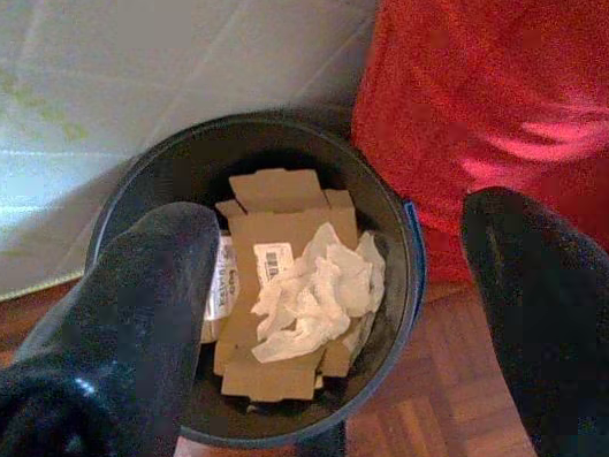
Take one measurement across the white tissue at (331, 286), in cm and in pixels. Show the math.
Actual span ≈ 17.9 cm
Edges: (260, 362), (373, 242)
Span in pixels = √((373 − 260)² + (362 − 242)²) = 165 px
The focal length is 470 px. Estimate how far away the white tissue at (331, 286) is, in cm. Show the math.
Depth = focal length × actual span ÷ span in pixels = 470 × 17.9 ÷ 165 = 51.0 cm
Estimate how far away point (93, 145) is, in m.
0.401
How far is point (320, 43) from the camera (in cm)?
38.0
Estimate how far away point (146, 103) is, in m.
0.370
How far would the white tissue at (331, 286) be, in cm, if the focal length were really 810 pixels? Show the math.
Depth = focal length × actual span ÷ span in pixels = 810 × 17.9 ÷ 165 = 87.9 cm
